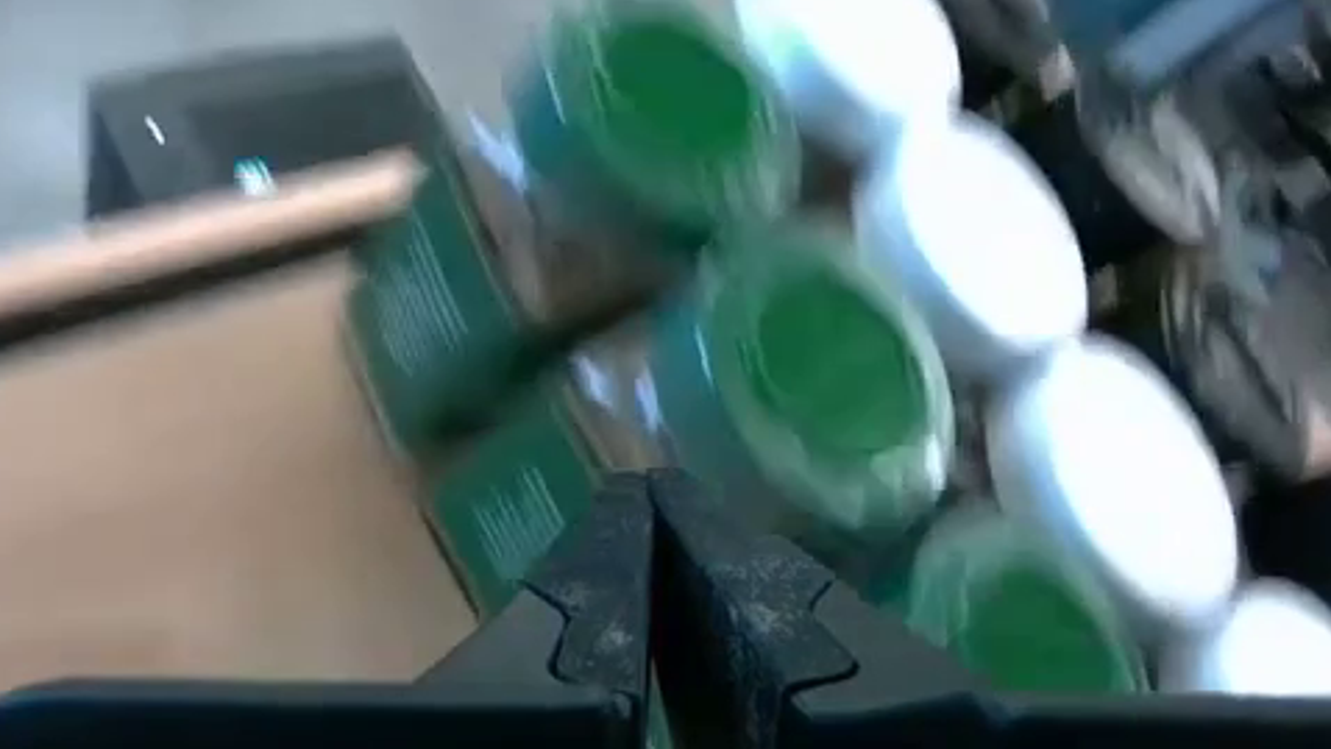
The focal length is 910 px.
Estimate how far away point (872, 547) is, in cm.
11.9
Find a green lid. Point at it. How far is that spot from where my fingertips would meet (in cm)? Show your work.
Where the fingertips would meet: at (634, 511), depth ≈ 11.0 cm
Green lid: at (652, 123), depth ≈ 13.0 cm
Ahead = object depth − fingertip depth = 13.0 − 11.0 = 2.0 cm
Right of the fingertips ≈ 0.5 cm
Down from the fingertips ≈ -5.2 cm
Straight-line distance = √(ahead² + right² + down²) = √(2.0² + 0.5² + (-5.2)²) = 5.6 cm
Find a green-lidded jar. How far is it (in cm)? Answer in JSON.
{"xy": [995, 597], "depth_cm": 12.0}
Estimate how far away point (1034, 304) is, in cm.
15.0
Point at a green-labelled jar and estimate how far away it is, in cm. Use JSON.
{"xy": [561, 221], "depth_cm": 13.2}
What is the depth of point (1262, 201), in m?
2.46
